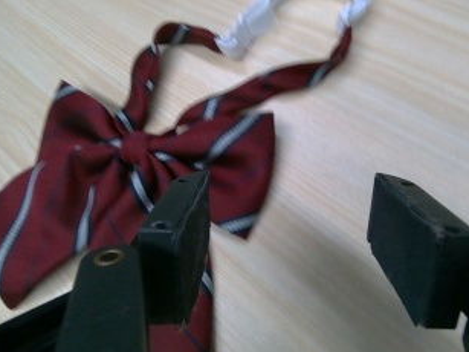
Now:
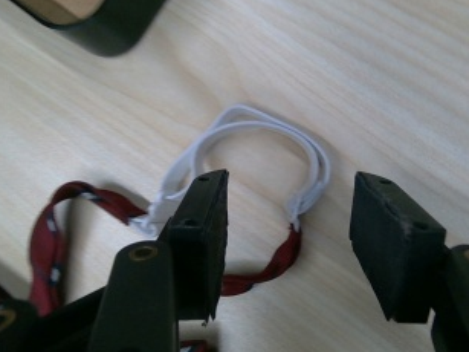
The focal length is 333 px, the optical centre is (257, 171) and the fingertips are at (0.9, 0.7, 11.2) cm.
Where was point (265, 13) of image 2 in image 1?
out of view
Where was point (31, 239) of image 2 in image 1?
[136, 57]
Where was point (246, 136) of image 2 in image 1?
out of view
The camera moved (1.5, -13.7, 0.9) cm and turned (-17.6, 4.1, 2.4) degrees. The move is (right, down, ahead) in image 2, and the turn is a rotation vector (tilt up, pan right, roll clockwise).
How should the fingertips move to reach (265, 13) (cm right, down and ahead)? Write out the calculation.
Same point in image 1: out of view, so can't triangulate
Estimated depth: about 14.4 cm
Right of the camera = (x - centre x) * depth / focal length = (265 - 257) * 14.4 / 333 = 0.3 cm
Down from the camera = (y - centre y) * depth / focal length = (13 - 171) * 14.4 / 333 = -6.8 cm
From the fingertips = (right, down, depth) - fingertips = (0.3, -6.8, 14.4) - (0.9, 0.7, 11.2) = (-0.6, -7.5, 3.2) cm
Between the fingers? no
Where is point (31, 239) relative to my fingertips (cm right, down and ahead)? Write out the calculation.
Same point in image 1: (136, 57)
Lens distortion: small
With the camera's turn undone = (136, 57) rotated by (17.6, -4.1, -2.4) degrees = (75, -75)
Shift in y = -75 - 239 = -314 px
Pixels from centre = -75 - 171 = -246 px
Depth = (focal length * move down - pixels from centre * move ahead) / shift = (333 * (-13.7) - (-246) * 0.9) / (-314) = (-4562.1 - (-221.4)) / (-314) = -4340.7 / (-314) = 13.8 cm
Right of the camera: about -9.5 cm
Down from the camera: about 2.9 cm
From the fingertips = (right, down, depth) - fingertips = (-9.5, 2.9, 13.8) - (0.9, 0.7, 11.2) = (-10.4, 2.2, 2.6) cm
Between the fingers? no
